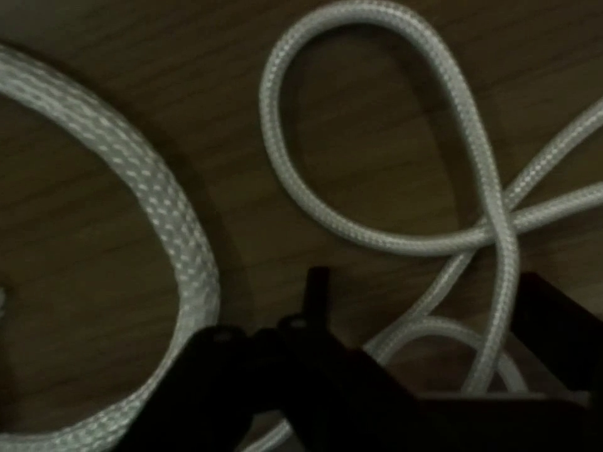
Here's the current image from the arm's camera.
Operator: Does the gap between the lens and pixel [464, 351] exceed 30 cm?
Robot: No
Operator: From the camera, how far is pixel [524, 90]?
Robot: Roughly 13.8 cm.
Operator: What depth would a depth sensor at the camera report for pixel [347, 63]?
Robot: Roughly 14.2 cm.
Operator: Checking: how far is pixel [396, 150] from my camera right now?
Robot: Looks like 14.8 cm.
Operator: Depth reading at pixel [297, 295]?
Robot: Estimated at 17.1 cm.
Operator: which one is more distant pixel [95, 344] or pixel [484, 155]
Robot: pixel [95, 344]
